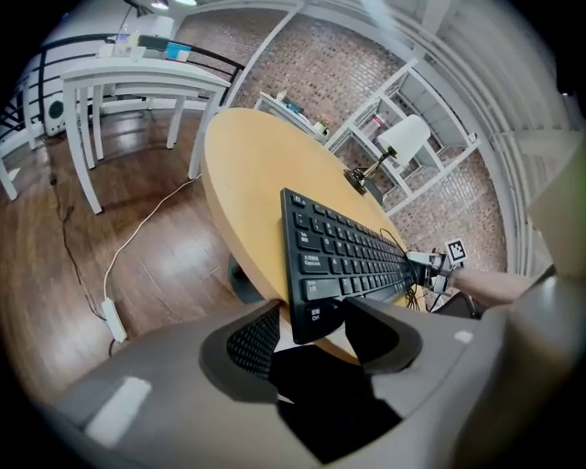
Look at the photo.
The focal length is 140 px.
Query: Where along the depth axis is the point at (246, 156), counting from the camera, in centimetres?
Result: 18.4
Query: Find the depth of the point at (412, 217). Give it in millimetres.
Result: 1717
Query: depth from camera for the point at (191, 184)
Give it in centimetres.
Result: 92.2
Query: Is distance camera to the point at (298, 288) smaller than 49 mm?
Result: No
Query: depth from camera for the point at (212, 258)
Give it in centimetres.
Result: 76.4
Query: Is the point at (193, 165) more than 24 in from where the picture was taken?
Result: Yes
